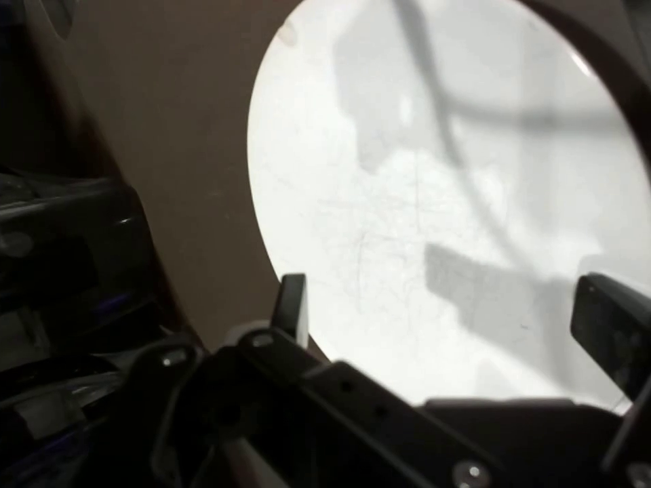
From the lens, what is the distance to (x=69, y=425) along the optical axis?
44.9 cm

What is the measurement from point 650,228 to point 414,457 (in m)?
0.112

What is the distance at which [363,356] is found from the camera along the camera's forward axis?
0.262 metres

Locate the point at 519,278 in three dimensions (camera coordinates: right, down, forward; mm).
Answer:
(73, 13, 183)

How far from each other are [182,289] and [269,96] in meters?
0.305

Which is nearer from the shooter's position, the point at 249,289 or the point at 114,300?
the point at 249,289

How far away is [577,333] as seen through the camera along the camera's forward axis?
0.157 metres

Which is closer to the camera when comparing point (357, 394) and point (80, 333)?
point (357, 394)

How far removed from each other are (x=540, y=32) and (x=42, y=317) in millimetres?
511

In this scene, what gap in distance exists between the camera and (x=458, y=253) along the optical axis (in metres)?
0.201

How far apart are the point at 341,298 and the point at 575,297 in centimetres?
12.7

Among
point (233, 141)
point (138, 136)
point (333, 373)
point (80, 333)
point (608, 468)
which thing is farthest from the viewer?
point (80, 333)

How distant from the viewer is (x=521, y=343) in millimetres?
190

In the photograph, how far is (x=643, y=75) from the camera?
154mm

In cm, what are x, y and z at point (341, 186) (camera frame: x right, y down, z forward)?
(0.8, -2.8, 24.0)

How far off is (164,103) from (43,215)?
168mm

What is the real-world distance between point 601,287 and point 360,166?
0.387 feet

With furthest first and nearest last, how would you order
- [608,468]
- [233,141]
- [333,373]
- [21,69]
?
[21,69] > [233,141] > [333,373] > [608,468]

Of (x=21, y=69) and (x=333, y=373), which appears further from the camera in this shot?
(x=21, y=69)

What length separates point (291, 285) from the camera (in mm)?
148

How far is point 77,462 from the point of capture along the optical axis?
1.515 feet

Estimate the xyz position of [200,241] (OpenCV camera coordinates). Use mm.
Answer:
(-110, -2, 445)

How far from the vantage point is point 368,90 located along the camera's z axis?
20.9cm
